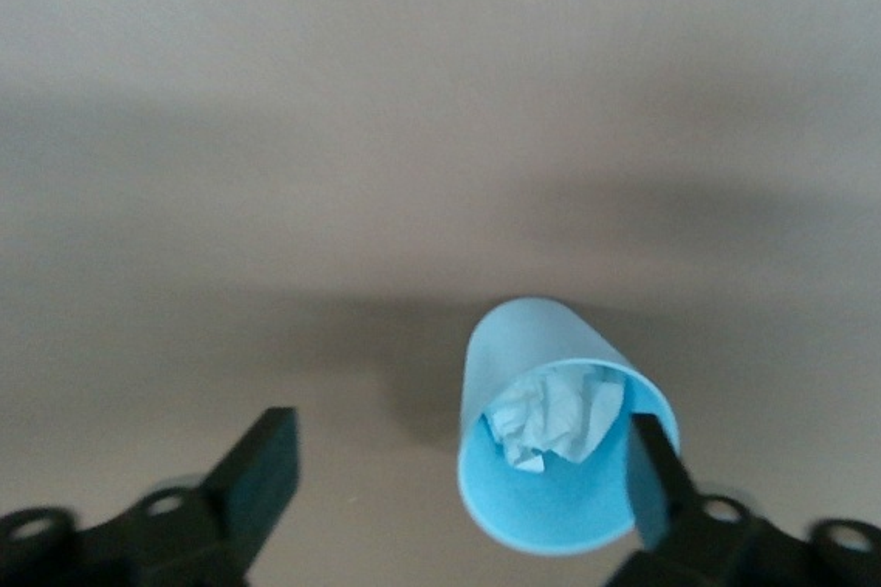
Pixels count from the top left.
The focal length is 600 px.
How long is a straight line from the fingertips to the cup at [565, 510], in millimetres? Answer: 71
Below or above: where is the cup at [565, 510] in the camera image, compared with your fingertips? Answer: below
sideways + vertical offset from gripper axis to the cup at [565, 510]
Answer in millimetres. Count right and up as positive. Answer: 34, -44
